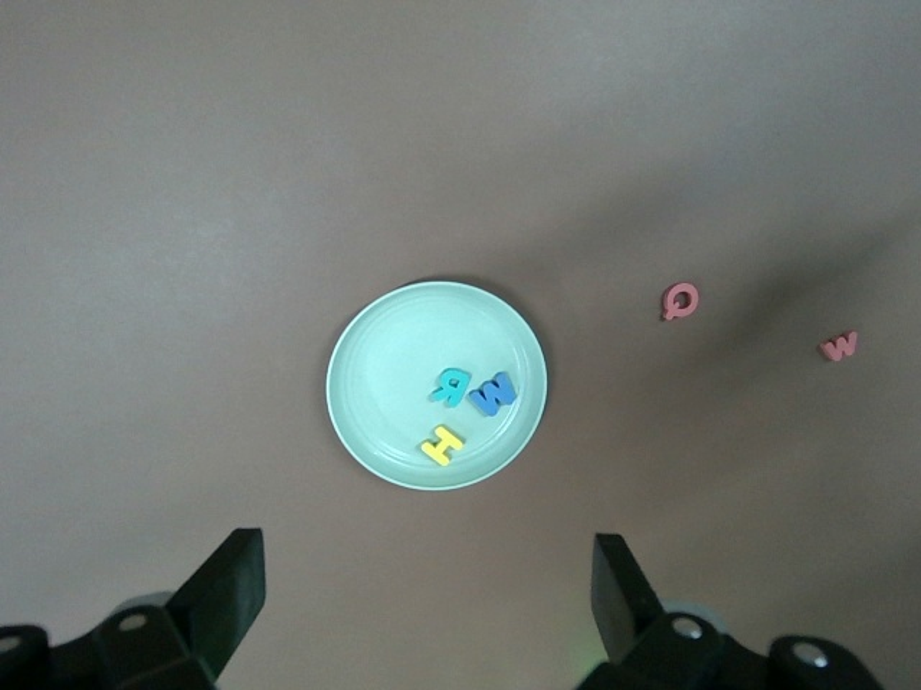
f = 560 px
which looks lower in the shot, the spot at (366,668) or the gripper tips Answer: the spot at (366,668)
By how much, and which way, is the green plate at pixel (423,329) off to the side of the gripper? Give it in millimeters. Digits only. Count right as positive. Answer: -28
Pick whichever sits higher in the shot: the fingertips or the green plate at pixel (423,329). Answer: the green plate at pixel (423,329)
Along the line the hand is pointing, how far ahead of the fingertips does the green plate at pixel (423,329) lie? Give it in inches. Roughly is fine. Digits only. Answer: 14
